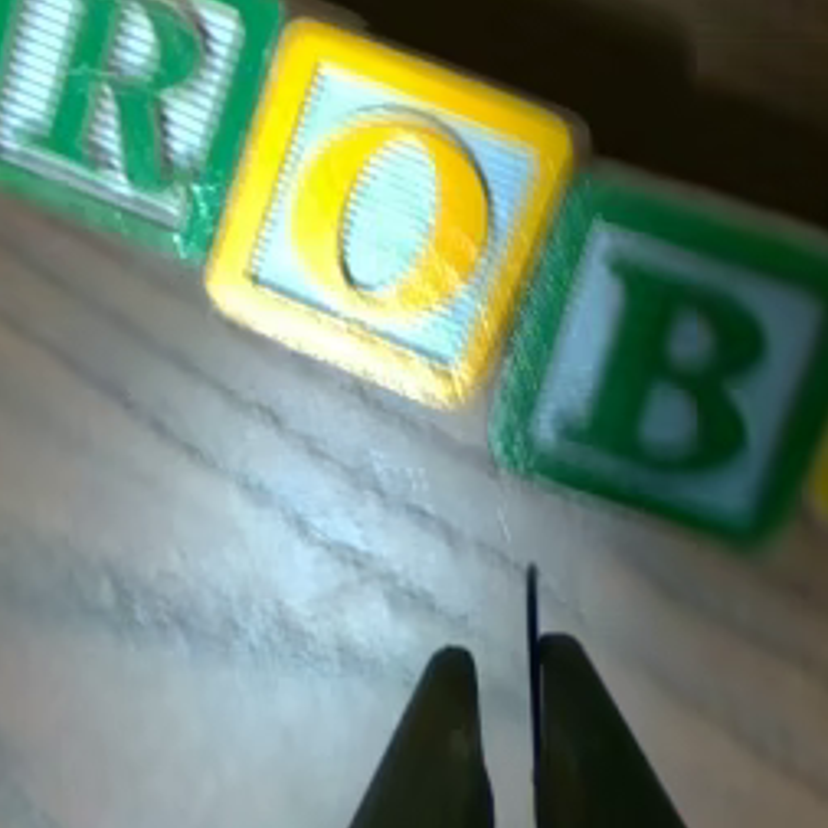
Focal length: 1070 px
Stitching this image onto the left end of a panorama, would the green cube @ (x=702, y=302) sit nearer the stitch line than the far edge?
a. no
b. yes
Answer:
b.
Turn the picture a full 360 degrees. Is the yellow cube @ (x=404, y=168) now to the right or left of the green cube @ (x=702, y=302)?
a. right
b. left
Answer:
b.
